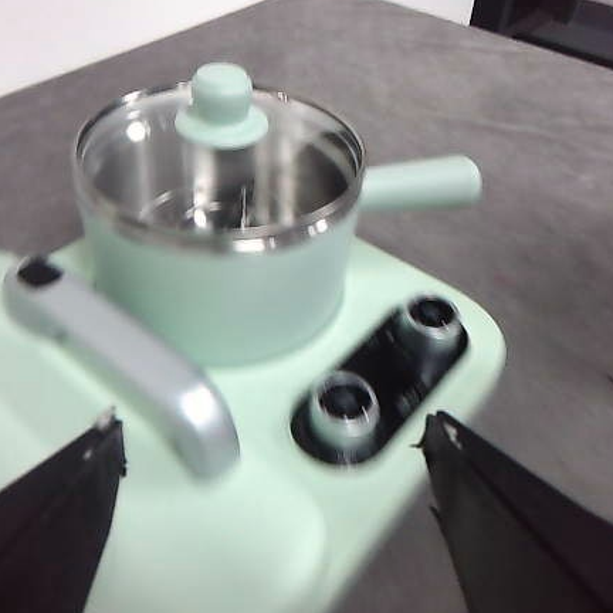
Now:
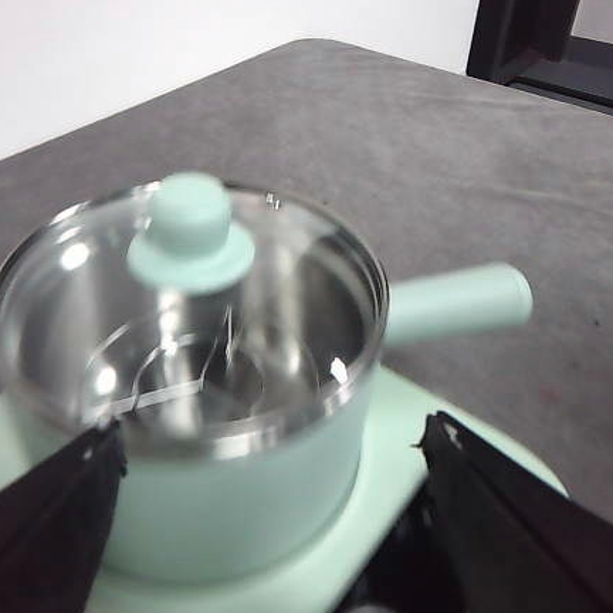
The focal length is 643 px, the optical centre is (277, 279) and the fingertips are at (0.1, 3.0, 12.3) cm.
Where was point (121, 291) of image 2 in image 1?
[166, 166]
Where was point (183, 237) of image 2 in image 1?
[217, 106]
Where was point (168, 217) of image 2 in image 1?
[206, 90]
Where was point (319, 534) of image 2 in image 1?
[309, 341]
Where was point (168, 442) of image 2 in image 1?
[201, 239]
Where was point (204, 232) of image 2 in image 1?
[232, 104]
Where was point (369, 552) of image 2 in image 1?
[346, 356]
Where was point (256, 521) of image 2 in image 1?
[261, 314]
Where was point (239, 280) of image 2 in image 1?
[255, 144]
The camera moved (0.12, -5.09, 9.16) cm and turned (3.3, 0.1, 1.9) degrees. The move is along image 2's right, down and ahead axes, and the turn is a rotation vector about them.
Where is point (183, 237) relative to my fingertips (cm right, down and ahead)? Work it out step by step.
In image 1: (217, 106)
Lens distortion: small
Without the rotation = (217, 106) rotated by (-3.3, -0.1, -1.9) degrees = (212, 147)
Parallax in y = 147 - 237 = -90 px
Pixels from centre = 147 - 279 = -132 px
Depth = (focal length * move down - pixels from centre * move ahead) / parallax = (643 * (-5.09) - (-132) * 9.16) / (-90) = (-3272.87 - (-1209.12)) / (-90) = -2063.75 / (-90) = 22.9 cm
Right of the camera = (x - centre x) * depth / focal length = (183 - 277) * 22.9 / 643 = -3.3 cm
Down from the camera = (y - centre y) * depth / focal length = (237 - 279) * 22.9 / 643 = -1.5 cm
From the fingertips = (right, down, depth) - fingertips = (-3.3, -1.5, 22.9) - (0.1, 3.0, 12.3) = (-3.4, -4.5, 10.6) cm
Would the fingertips close on that exact spot? no
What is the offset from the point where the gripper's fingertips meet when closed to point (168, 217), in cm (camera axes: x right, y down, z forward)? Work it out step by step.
In image 1: (206, 90)
Lens distortion: small
Without the rotation = (206, 90) rotated by (-3.3, -0.1, -1.9) degrees = (200, 132)
Parallax in y = 132 - 217 = -85 px
Pixels from centre = 132 - 279 = -147 px
Depth = (focal length * move down - pixels from centre * move ahead) / parallax = (643 * (-5.09) - (-147) * 9.16) / (-85) = (-3272.87 - (-1346.52)) / (-85) = -1926.35 / (-85) = 22.7 cm
Right of the camera = (x - centre x) * depth / focal length = (168 - 277) * 22.7 / 643 = -3.8 cm
Down from the camera = (y - centre y) * depth / focal length = (217 - 279) * 22.7 / 643 = -2.2 cm
From the fingertips = (right, down, depth) - fingertips = (-3.8, -2.2, 22.7) - (0.1, 3.0, 12.3) = (-3.9, -5.2, 10.4) cm
Would the fingertips close on that exact spot? no
